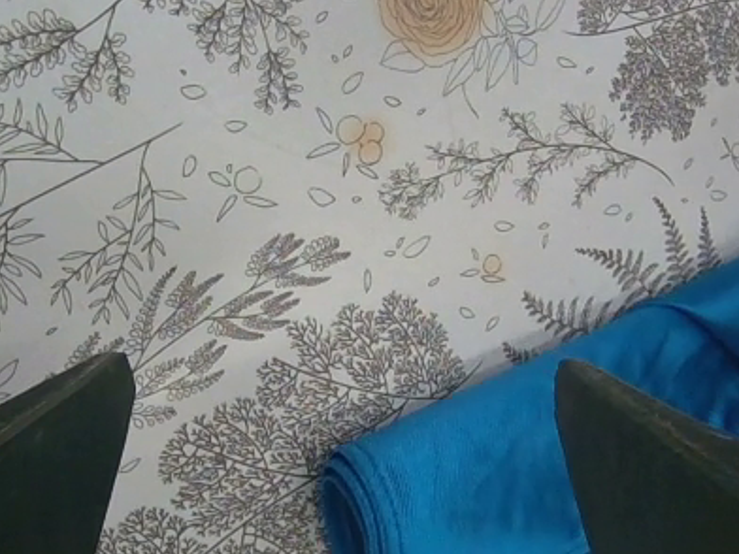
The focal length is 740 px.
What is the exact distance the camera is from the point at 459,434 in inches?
9.60

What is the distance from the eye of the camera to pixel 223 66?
0.209m

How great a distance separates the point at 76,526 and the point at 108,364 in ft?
0.099

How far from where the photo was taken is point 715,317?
0.974ft

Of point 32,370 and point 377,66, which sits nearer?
point 32,370

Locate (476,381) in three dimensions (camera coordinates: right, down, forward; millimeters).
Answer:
(38, 38, 268)

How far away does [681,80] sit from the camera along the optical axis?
0.293 metres

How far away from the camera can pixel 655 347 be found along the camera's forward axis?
28.9cm

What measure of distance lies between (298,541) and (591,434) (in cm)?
14.5

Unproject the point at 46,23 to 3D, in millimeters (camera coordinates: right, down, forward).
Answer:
(-83, -65, 187)

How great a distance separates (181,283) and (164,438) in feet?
0.153

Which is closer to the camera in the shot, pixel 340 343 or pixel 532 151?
pixel 340 343

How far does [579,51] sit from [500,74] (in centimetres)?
3.6

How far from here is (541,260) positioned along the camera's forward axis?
0.898 feet

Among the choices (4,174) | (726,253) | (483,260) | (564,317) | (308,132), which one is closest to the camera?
(4,174)

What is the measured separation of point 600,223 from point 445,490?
11.8 centimetres

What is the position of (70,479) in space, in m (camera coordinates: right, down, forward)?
(-0.048, 0.033, 0.117)

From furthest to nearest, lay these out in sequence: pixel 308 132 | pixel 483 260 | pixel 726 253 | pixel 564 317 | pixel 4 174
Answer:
1. pixel 726 253
2. pixel 564 317
3. pixel 483 260
4. pixel 308 132
5. pixel 4 174

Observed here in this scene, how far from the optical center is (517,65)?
0.256m

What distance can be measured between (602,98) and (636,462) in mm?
197

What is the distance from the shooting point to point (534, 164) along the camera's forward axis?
10.45 inches

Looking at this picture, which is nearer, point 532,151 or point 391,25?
point 391,25

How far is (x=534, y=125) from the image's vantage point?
263mm
